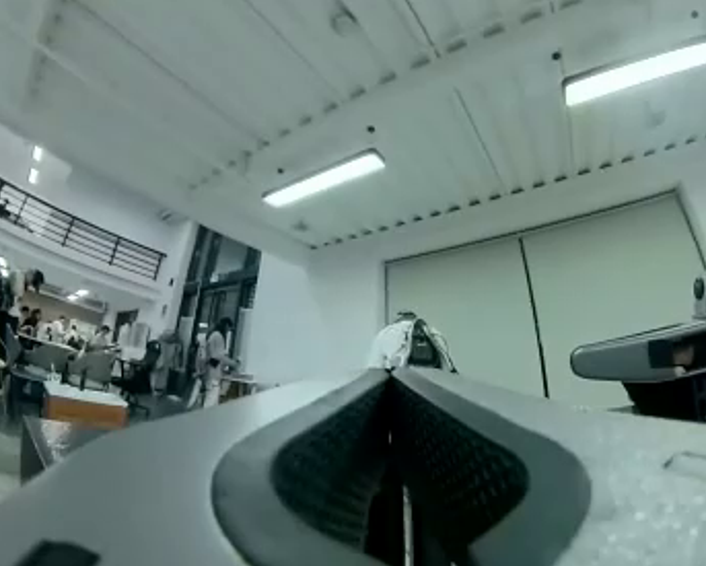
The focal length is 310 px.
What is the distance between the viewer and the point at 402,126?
7.417 feet

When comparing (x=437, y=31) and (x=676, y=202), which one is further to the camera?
(x=676, y=202)

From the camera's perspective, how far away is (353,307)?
168.67 inches

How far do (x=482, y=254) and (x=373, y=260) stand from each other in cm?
145.4

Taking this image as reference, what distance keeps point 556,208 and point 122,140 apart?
4672mm

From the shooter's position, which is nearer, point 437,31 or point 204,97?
point 437,31

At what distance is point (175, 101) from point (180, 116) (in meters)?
0.167

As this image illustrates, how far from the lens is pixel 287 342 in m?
4.796

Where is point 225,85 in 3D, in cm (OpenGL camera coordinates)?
(-99.7, 140.4, -194.8)

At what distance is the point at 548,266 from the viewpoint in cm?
309.4

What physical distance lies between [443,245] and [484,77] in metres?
2.240

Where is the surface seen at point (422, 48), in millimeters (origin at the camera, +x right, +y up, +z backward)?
(411, 1456, -1549)

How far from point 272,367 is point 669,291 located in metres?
5.179

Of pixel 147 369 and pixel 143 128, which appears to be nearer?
pixel 143 128

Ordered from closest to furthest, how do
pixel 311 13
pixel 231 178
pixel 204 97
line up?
1. pixel 311 13
2. pixel 204 97
3. pixel 231 178

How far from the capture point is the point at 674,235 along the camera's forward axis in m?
2.274

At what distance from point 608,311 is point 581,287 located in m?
0.387

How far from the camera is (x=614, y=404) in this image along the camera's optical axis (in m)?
2.435

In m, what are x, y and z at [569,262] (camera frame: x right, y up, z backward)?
(2.367, 0.136, -2.960)

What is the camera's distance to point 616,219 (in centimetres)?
268.5

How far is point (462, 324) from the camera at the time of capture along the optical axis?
11.649ft

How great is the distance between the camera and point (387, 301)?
13.658ft

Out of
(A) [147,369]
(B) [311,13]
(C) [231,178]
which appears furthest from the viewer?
(A) [147,369]
